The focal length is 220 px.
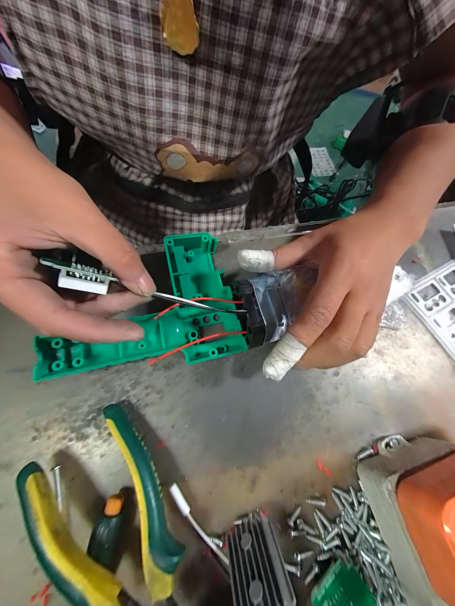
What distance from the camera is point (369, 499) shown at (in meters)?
0.161

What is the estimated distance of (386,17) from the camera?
0.464 ft

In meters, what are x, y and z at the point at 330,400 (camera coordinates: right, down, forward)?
(0.090, 0.086, 0.189)

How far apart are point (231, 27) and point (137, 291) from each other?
0.570 ft

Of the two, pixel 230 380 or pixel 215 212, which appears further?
pixel 215 212

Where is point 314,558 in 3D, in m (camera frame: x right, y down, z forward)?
(0.061, 0.180, 0.152)

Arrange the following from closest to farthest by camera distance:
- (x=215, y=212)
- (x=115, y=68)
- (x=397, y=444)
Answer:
(x=115, y=68) → (x=397, y=444) → (x=215, y=212)

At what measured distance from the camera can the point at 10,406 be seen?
171mm

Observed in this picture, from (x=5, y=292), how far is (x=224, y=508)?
0.198m

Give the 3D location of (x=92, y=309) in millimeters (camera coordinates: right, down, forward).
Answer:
(-84, 4, 135)

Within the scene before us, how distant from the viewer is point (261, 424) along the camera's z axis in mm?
180

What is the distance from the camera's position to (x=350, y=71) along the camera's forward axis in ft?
0.601

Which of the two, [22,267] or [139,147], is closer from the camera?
[22,267]

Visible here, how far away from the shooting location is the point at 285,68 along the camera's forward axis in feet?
0.477

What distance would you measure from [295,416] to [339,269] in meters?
0.126

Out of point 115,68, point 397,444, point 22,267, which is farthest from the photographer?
point 397,444

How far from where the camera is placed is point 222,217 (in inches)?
12.06

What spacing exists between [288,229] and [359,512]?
10.10 inches

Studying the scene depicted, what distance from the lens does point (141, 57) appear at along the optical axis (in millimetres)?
140

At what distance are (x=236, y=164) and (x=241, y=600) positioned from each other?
307 mm

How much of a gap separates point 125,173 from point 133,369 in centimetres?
25.4

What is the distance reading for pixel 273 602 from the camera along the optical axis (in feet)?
0.368

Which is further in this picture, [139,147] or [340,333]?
[139,147]
